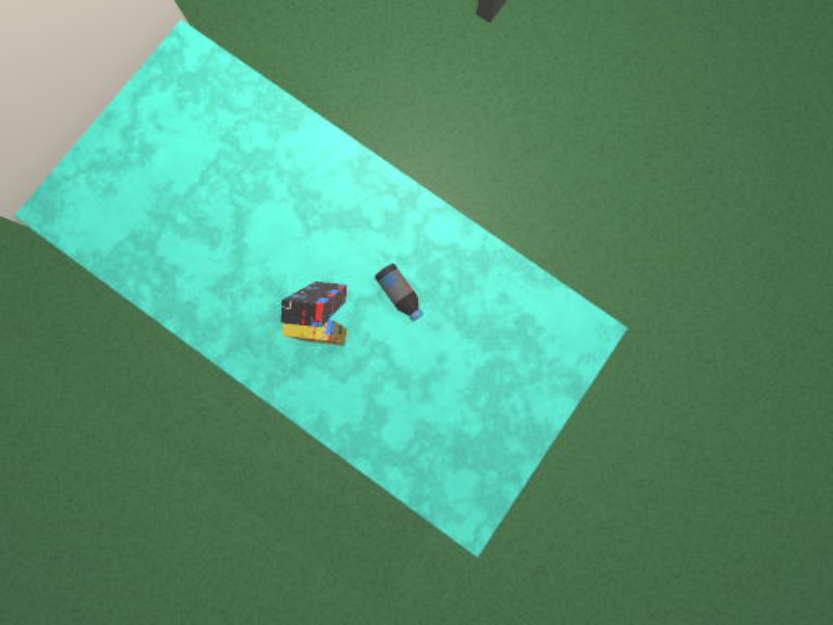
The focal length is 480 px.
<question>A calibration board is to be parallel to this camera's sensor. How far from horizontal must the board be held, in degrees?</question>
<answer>7 deg.</answer>
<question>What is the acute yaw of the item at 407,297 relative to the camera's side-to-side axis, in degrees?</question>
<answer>55 deg.</answer>
